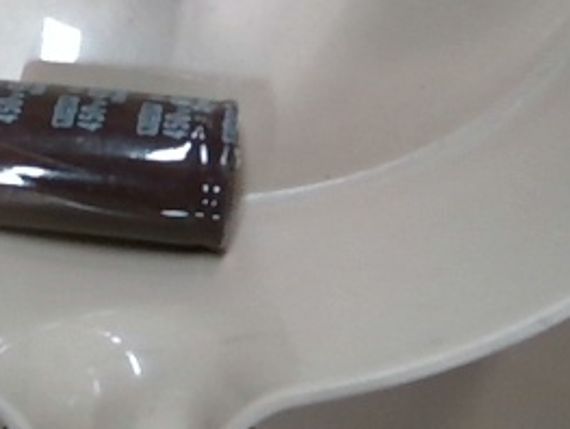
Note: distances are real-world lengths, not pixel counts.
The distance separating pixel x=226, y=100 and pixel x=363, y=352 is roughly 6.6 centimetres.
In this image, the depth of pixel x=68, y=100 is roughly 16.7 centimetres.
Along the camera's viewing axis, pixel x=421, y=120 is 18.6 centimetres out.
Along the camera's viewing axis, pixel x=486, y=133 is 18.2 centimetres out.
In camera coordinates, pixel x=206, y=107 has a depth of 17.3 centimetres.
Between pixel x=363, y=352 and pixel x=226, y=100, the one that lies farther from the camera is pixel x=226, y=100.
